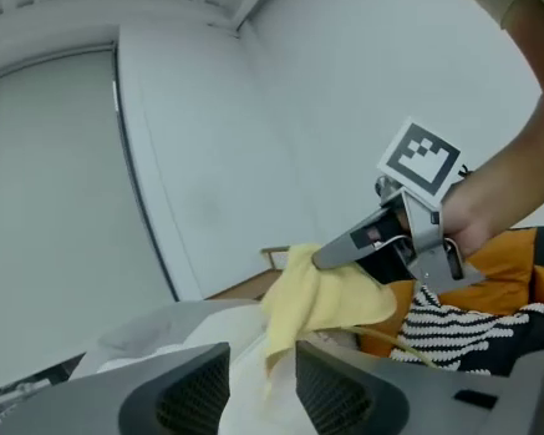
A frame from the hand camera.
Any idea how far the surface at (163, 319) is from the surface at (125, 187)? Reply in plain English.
roughly 89 cm
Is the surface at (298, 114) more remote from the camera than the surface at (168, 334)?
yep
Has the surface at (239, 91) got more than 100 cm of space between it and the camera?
yep
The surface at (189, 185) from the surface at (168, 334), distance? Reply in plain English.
Somewhere around 79 cm.
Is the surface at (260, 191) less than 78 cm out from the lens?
nope
